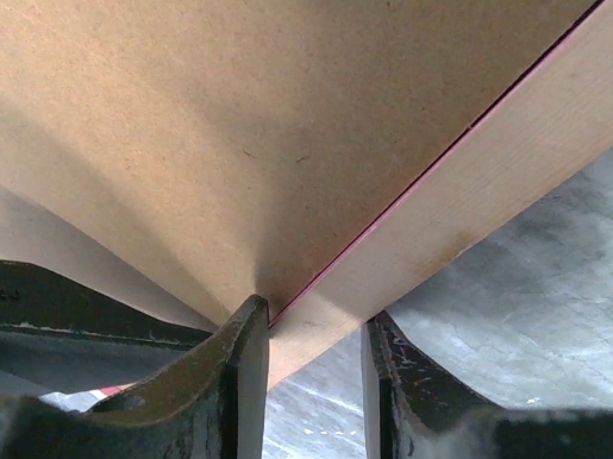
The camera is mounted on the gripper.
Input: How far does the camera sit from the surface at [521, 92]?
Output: 0.081 metres.
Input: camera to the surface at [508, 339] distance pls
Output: 0.129 metres.
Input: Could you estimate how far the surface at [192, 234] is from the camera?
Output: 0.153 metres.
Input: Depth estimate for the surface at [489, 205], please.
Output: 0.094 metres.
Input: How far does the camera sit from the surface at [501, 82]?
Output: 0.082 metres.
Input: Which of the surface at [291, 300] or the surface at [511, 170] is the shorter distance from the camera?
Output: The surface at [511, 170].
